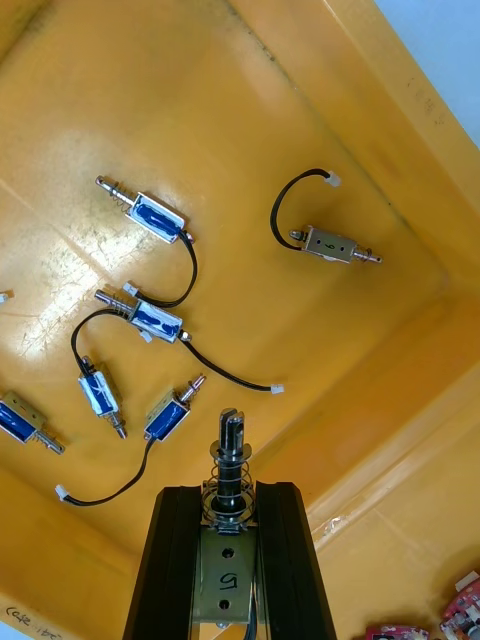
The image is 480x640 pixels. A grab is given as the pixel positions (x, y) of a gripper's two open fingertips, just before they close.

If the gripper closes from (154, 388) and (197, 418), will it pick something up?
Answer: Yes

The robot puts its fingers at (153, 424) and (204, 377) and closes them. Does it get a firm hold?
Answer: No

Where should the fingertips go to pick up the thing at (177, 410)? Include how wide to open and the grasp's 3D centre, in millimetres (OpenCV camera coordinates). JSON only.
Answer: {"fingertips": [[154, 386], [199, 419]], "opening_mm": 38, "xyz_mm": [-35, 61, 258]}

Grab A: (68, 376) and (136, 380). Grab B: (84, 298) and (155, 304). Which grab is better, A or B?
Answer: A

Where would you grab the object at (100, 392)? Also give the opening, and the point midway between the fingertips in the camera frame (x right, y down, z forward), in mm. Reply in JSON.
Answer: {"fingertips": [[70, 386], [129, 371]], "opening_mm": 39, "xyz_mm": [-83, 44, 248]}

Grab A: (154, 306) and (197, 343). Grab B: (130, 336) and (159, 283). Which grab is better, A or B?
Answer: B

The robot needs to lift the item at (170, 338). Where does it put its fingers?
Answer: [[126, 333], [154, 281]]

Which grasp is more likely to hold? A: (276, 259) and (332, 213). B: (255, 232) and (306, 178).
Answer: A

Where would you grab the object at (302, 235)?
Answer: [[273, 267], [348, 211]]

